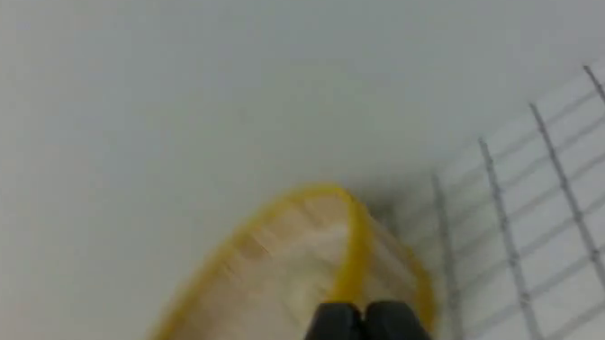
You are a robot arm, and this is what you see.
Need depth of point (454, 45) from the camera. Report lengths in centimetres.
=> roughly 60.7 cm
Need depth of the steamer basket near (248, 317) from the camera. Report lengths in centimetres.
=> roughly 64.4 cm
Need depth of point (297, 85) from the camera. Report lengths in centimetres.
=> roughly 63.3 cm
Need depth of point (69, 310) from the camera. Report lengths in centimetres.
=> roughly 76.1 cm
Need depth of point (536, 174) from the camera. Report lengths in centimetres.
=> roughly 54.7 cm
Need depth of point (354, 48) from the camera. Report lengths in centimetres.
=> roughly 61.4 cm
